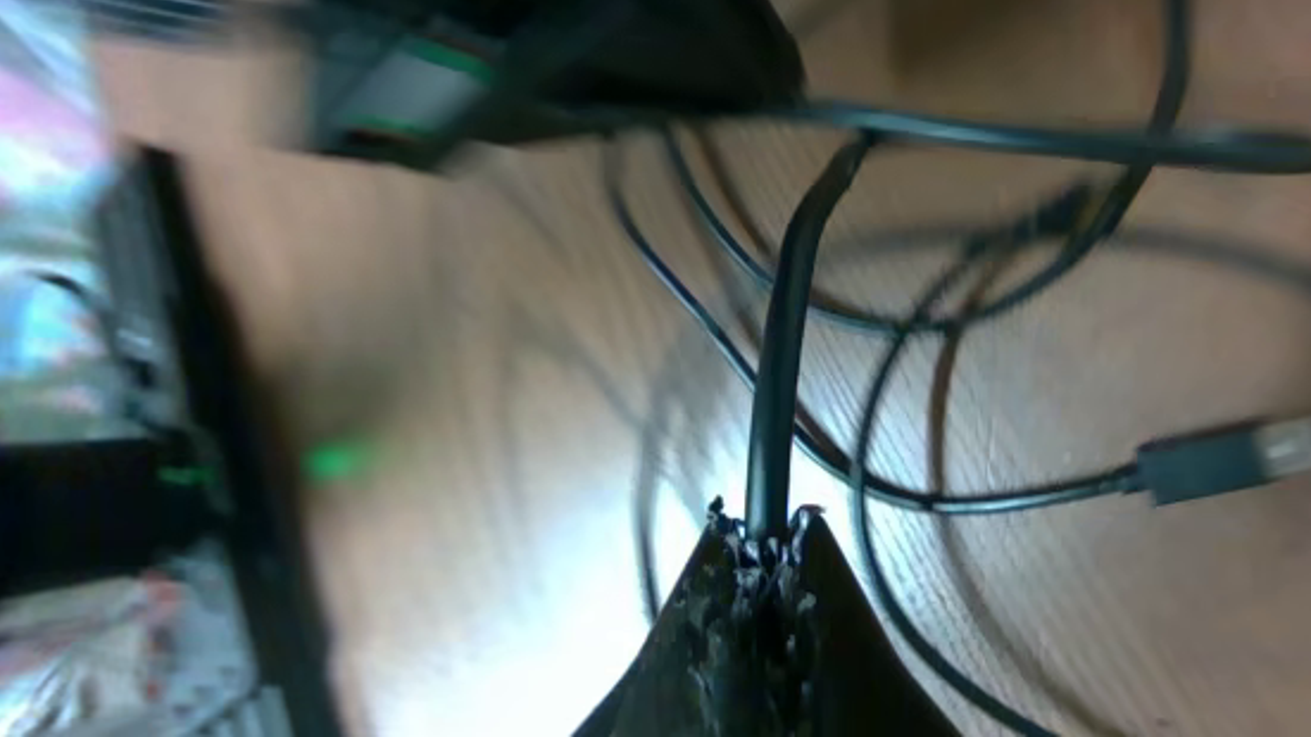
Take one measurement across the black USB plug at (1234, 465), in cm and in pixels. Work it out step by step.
True size ≈ 1.5 cm
Edges: (1227, 426), (1239, 489)
Size in pixels = √((1239 - 1227)² + (489 - 426)²) = 64 px
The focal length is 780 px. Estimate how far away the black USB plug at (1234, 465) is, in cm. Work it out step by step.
Distance from the camera = focal length · true size / size in pixels = 780 · 1.5 / 64 = 18.3 cm
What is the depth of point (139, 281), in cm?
39.8
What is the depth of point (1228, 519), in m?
0.190
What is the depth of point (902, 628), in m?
0.224
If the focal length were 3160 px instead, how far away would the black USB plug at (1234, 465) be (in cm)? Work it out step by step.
Distance from the camera = focal length · true size / size in pixels = 3160 · 1.5 / 64 = 74.1 cm
